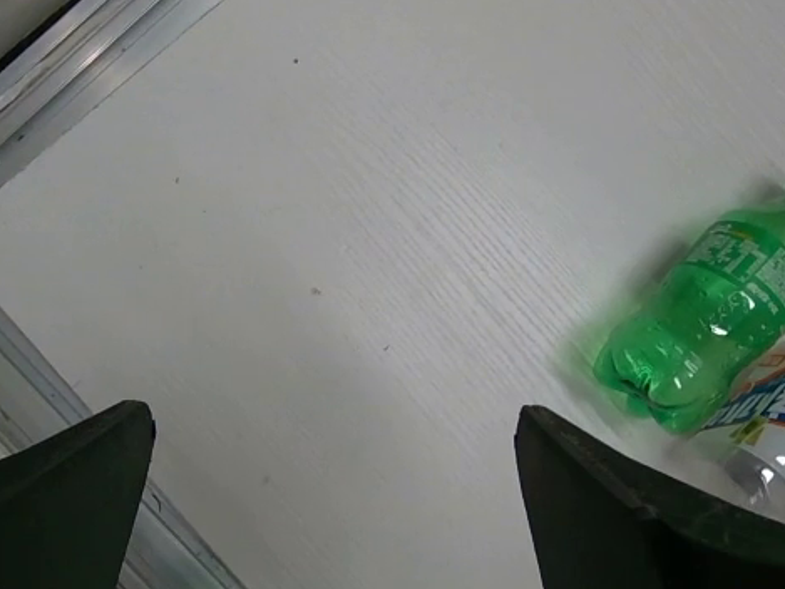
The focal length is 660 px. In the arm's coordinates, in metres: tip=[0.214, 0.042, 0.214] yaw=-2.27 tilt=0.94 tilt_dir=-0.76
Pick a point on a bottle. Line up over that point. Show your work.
Bottle: pixel (759, 266)
Where the gripper would land: (316, 393)
Error right in the image ≈ 0.204 m
Error up in the image ≈ 0.060 m
Image right, in the arm's axes = (cos(yaw), sin(yaw)) = (cos(-2.27), sin(-2.27)) = (-0.644, -0.765)
Image up, in the arm's axes = (-sin(yaw), cos(yaw)) = (0.765, -0.644)
Move = error right × image right + error up × image up = 0.204 × (-0.644, -0.765) + 0.060 × (0.765, -0.644) = (-0.085, -0.195) m
Target = tip + move = (0.214, 0.042) + (-0.085, -0.195) = (0.129, -0.153) m
Length of the move = √((-0.085)² + (-0.195)²) = 0.213 m
Lined up before moving (within 0.02 m)? 0.213 ≥ 0.02, so no
